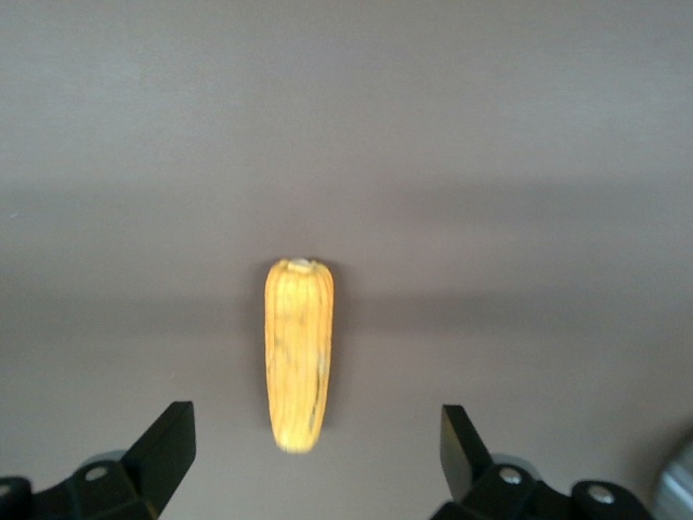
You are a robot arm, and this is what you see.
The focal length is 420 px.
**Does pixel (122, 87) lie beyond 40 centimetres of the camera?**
No

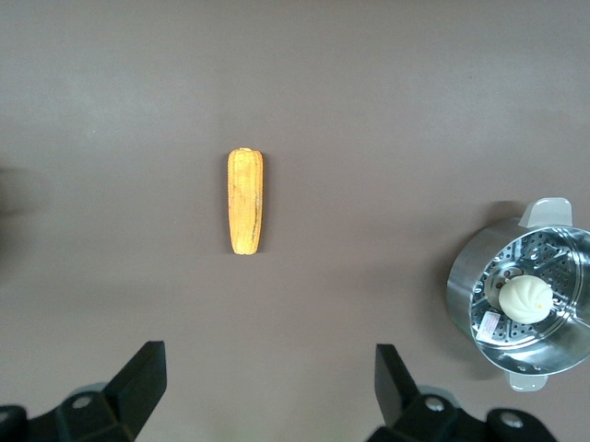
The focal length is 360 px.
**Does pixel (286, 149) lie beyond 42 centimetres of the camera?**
Yes

